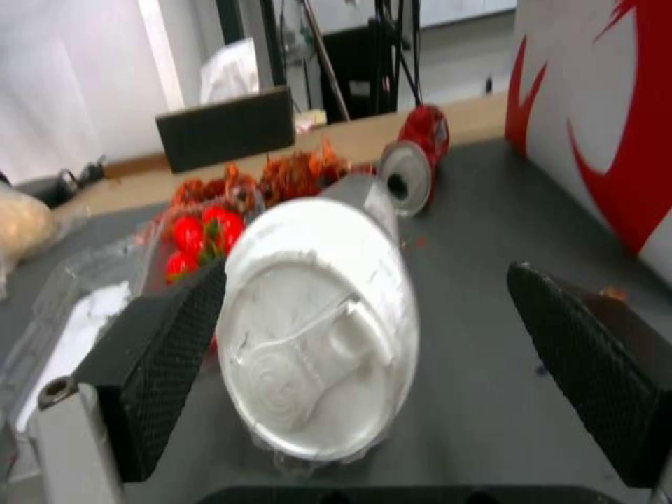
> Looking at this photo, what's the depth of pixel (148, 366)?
7.7 cm.
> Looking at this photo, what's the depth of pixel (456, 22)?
228.8 cm.
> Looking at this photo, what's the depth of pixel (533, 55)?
31.1 cm.
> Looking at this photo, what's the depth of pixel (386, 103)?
214.0 cm.
